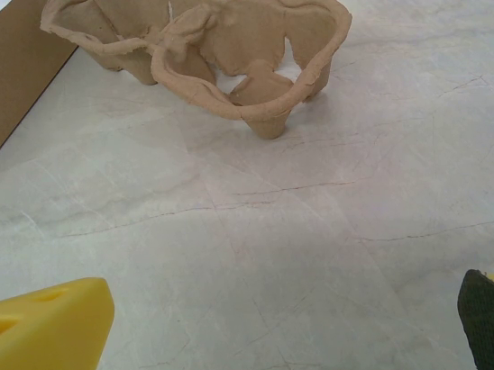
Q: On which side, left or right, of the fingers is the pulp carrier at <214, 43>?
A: left
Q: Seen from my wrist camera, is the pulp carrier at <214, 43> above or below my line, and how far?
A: Around 3.9 centimetres up, I think.
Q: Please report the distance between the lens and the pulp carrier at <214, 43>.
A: Looks like 23.8 centimetres.
